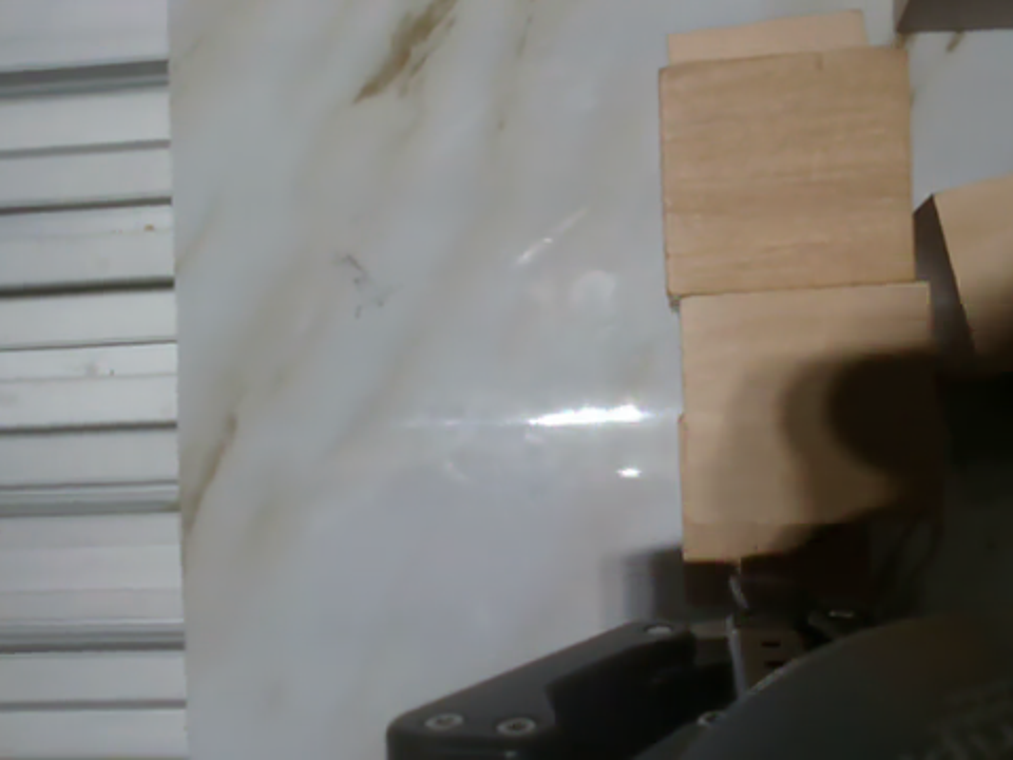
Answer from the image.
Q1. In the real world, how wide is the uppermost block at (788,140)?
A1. 1.9 inches

